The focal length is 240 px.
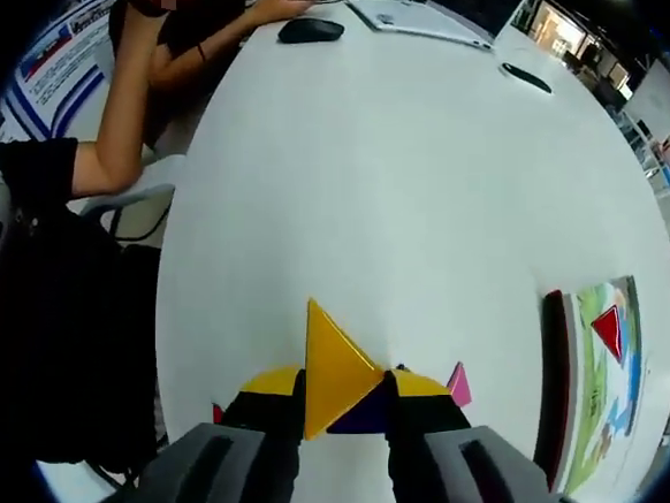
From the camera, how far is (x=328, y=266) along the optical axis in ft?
0.465

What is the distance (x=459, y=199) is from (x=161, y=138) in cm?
72.6

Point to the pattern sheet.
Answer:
(600, 383)

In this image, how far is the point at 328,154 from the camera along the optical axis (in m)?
0.171

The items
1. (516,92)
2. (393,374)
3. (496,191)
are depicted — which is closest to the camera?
(393,374)

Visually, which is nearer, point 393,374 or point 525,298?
point 393,374

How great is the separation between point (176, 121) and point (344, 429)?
0.750 m

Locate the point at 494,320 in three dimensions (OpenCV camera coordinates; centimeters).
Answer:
(10.2, 4.4, 12.7)

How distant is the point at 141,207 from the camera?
0.287 meters

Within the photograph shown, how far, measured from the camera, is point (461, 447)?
0.044 meters

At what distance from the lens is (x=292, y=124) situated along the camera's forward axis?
0.185 m

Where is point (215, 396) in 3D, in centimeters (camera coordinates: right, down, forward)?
(-7.3, 8.7, 11.5)

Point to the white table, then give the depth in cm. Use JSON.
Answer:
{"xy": [410, 188], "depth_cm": 16.0}

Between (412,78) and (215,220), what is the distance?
0.822 ft

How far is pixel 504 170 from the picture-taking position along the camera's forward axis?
0.551 feet

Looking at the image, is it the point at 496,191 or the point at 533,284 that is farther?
the point at 496,191

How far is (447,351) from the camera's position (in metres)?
0.122

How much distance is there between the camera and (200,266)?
144 mm
